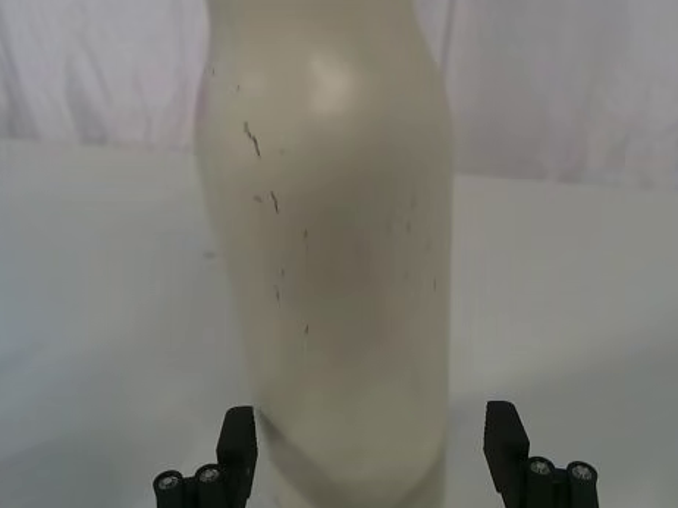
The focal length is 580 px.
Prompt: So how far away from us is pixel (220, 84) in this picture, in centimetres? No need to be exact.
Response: 13 cm

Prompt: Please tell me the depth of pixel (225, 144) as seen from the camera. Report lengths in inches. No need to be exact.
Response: 5 in

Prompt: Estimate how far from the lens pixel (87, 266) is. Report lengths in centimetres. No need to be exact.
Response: 41 cm

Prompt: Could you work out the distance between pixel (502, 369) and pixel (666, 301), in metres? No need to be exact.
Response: 0.11 m

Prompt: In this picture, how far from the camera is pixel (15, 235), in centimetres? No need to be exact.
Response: 46 cm

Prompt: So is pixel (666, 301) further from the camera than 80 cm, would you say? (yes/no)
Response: No

